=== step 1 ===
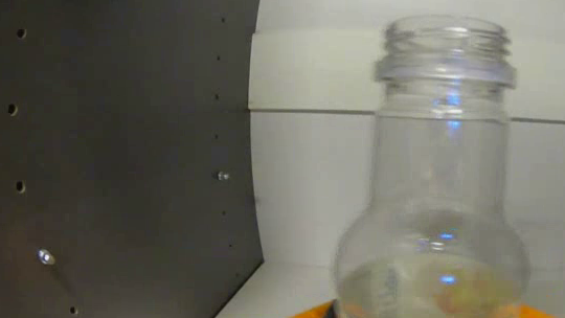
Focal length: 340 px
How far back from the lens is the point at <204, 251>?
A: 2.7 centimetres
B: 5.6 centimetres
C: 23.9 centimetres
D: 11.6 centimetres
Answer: C
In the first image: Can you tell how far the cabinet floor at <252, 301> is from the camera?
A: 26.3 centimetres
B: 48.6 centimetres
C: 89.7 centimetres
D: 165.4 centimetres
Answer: A
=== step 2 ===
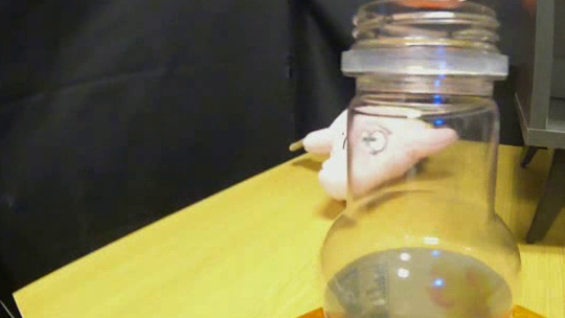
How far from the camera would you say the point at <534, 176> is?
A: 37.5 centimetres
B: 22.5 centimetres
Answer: A
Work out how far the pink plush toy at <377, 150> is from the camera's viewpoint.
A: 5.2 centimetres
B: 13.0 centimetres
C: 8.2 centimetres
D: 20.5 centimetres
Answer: C
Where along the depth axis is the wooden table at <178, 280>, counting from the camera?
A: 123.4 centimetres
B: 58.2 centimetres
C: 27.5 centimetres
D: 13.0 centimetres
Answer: C
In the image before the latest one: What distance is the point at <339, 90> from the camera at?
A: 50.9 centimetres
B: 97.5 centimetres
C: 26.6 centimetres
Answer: C
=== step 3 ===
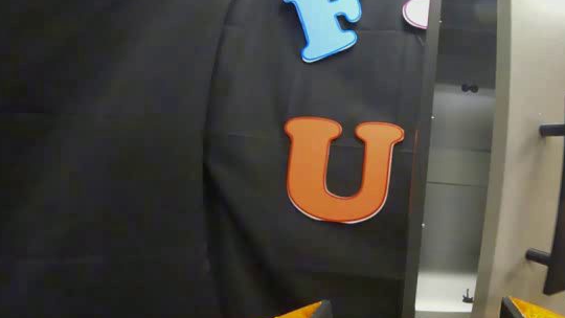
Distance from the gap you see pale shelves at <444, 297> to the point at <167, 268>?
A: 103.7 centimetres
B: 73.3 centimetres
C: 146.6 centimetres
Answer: B
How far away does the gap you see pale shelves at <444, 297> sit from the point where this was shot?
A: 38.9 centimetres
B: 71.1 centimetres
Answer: A
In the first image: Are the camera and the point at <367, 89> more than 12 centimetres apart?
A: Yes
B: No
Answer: A
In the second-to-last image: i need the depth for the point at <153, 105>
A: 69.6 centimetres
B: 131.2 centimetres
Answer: A
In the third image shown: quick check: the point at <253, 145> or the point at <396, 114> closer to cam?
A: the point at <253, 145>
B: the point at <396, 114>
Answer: B
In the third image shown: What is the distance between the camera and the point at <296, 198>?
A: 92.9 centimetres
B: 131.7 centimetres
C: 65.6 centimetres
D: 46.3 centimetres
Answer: A
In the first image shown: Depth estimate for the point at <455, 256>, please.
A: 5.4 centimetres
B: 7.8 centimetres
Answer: B
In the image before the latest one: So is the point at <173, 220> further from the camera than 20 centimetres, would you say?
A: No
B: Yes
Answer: B
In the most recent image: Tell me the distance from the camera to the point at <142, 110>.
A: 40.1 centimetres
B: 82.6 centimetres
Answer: B
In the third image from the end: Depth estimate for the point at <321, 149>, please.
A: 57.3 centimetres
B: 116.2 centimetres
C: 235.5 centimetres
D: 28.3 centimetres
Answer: D
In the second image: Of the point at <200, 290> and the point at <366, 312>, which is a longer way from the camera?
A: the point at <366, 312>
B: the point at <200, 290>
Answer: B
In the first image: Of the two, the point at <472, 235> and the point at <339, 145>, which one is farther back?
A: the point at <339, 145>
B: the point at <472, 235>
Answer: A
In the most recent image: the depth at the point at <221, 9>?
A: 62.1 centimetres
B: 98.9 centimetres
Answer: B
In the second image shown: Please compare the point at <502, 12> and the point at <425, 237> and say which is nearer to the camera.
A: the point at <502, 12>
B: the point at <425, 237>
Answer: B
